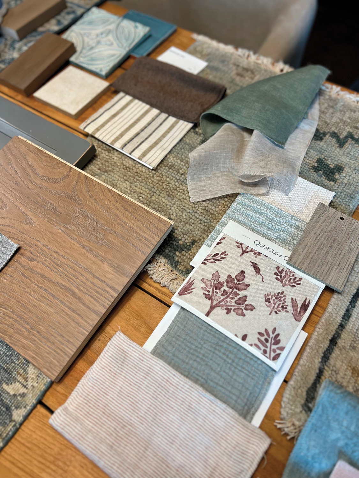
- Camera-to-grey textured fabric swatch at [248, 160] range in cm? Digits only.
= 57.3
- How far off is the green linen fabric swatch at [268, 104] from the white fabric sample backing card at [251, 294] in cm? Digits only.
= 27.6
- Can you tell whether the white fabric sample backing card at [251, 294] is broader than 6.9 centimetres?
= Yes.
